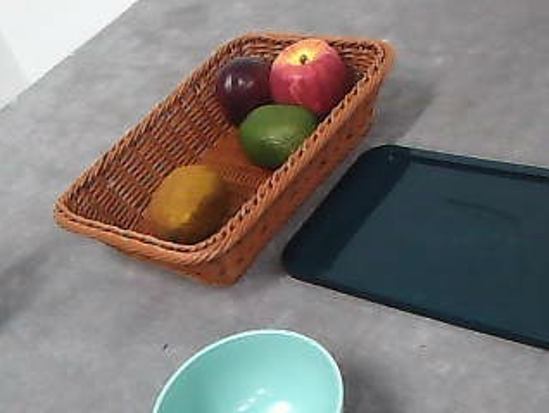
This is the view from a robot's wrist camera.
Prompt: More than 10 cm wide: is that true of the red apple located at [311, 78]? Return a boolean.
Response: False

